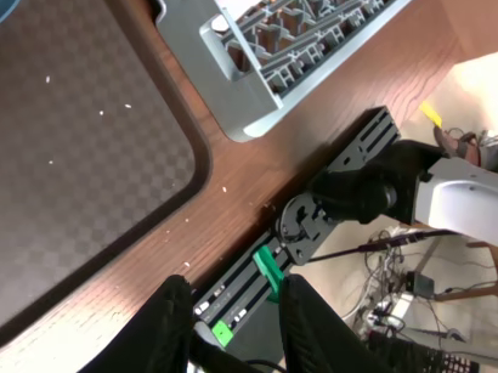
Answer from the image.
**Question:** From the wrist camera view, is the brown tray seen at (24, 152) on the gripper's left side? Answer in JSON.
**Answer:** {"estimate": true}

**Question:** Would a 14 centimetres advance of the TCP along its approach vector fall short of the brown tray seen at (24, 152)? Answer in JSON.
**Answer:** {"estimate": true}

